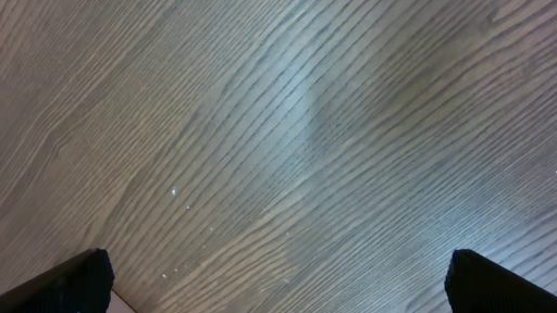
If I'm looking through this camera, how far away is pixel (x=417, y=212)?
a: 0.639 meters
b: 0.334 meters
b
What is the distance between the camera and pixel (x=410, y=232)?
a: 0.196 meters
b: 0.340 meters
b
I want to know how far pixel (x=138, y=10) is from the camera.
a: 0.870 meters
b: 0.333 meters
c: 0.539 meters
b
farther from camera: pixel (x=268, y=286) or pixel (x=270, y=98)?
a: pixel (x=268, y=286)
b: pixel (x=270, y=98)
a
Say the depth of pixel (x=37, y=10).
a: 0.225 meters
b: 0.353 meters
c: 0.143 meters
b
What's the straight distance from pixel (x=268, y=286) over to pixel (x=37, y=10)?
a: 0.981 meters
b: 0.377 meters
c: 0.609 meters
d: 1.582 meters
b
Would pixel (x=225, y=168) be more than 0.28 meters from the camera in this shot?
a: Yes
b: No
a
I want to know how far pixel (x=138, y=10) is from pixel (x=417, y=212).
a: 0.329 meters
b: 0.160 meters
a
